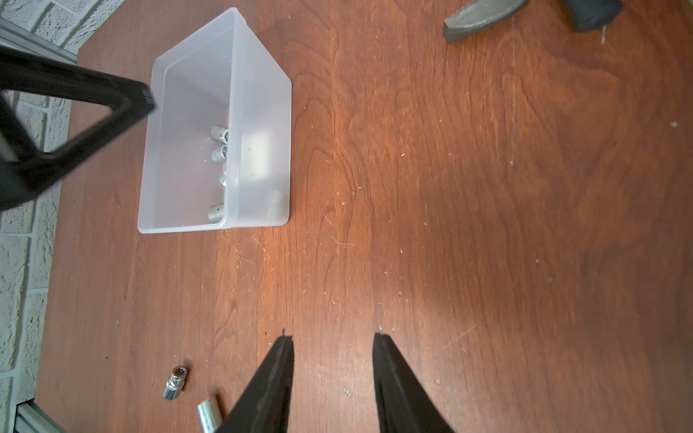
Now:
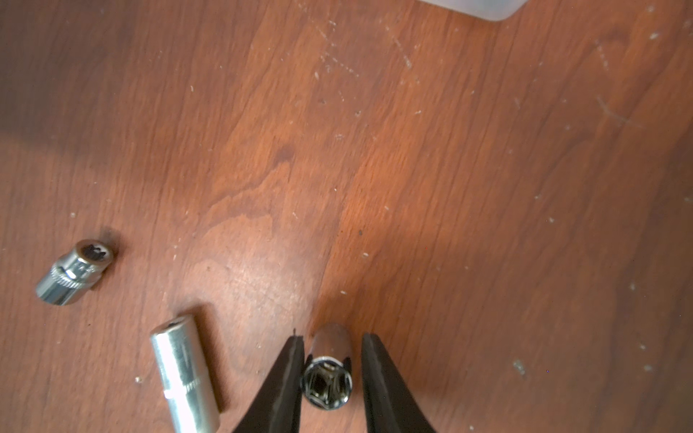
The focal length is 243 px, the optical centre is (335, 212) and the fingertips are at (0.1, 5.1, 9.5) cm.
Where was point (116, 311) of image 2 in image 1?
[191, 400]
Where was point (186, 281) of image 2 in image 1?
[212, 377]
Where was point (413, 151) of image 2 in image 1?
[275, 287]
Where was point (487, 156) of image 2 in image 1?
[301, 280]
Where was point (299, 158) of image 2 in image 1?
[239, 304]
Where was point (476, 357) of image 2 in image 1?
[327, 391]
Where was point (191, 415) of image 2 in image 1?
out of view
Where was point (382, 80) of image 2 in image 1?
[258, 260]
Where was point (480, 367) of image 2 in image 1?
[330, 397]
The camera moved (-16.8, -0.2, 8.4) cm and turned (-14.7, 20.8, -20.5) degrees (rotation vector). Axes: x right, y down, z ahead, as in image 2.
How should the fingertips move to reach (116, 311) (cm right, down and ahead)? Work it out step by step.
In image 1: (191, 400)
Lens distortion: small
Without the rotation = (191, 400) rotated by (14.7, -20.8, 20.5) degrees = (2, 278)
Parallax in x = 2 − 116 = -114 px
Pixels from centre = 2 − 335 = -333 px
Depth = (focal length × move right − pixels from centre × move ahead) / parallax = (243 × (-16.8) − (-333) × 8.4) / (-114) = (-4082.4 − (-2797.2)) / (-114) = -1285.2 / (-114) = 11.3 cm
Right of the camera ≈ -10.2 cm
Down from the camera ≈ 4.2 cm
From the fingertips = (right, down, depth) − fingertips = (-10.2, 4.2, 11.3) − (0.1, 5.1, 9.5) = (-10.3, -0.9, 1.8) cm
Between the fingers? no
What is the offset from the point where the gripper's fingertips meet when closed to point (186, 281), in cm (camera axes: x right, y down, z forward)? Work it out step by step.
In image 1: (212, 377)
Lens distortion: small
Without the rotation = (212, 377) rotated by (14.7, -20.8, 20.5) degrees = (41, 259)
Parallax in x = 41 − 186 = -145 px
Pixels from centre = 41 − 335 = -294 px
Depth = (focal length × move right − pixels from centre × move ahead) / parallax = (243 × (-16.8) − (-294) × 8.4) / (-145) = (-4082.4 − (-2469.6)) / (-145) = -1612.8 / (-145) = 11.1 cm
Right of the camera ≈ -6.8 cm
Down from the camera ≈ 2.9 cm
From the fingertips = (right, down, depth) − fingertips = (-6.8, 2.9, 11.1) − (0.1, 5.1, 9.5) = (-6.9, -2.2, 1.6) cm
Between the fingers? no
